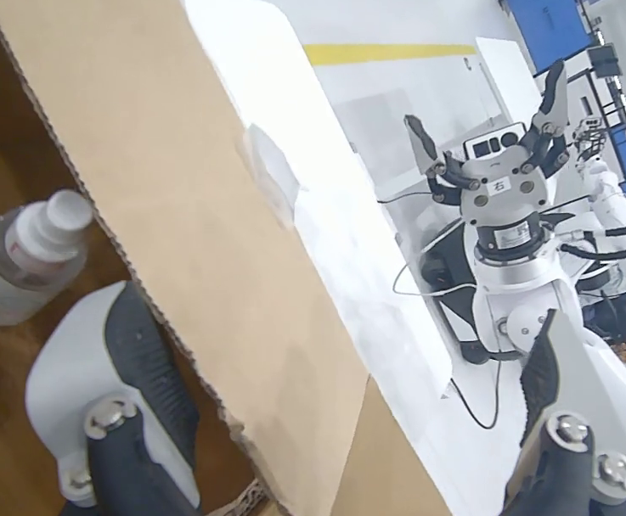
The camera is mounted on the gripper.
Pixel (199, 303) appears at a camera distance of 6.4 in.
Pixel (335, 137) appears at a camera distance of 23.1 in.
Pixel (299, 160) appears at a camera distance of 20.3 in.
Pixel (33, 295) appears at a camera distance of 7.5 in.
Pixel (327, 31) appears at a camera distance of 78.7 in.
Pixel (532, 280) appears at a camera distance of 14.2 in.
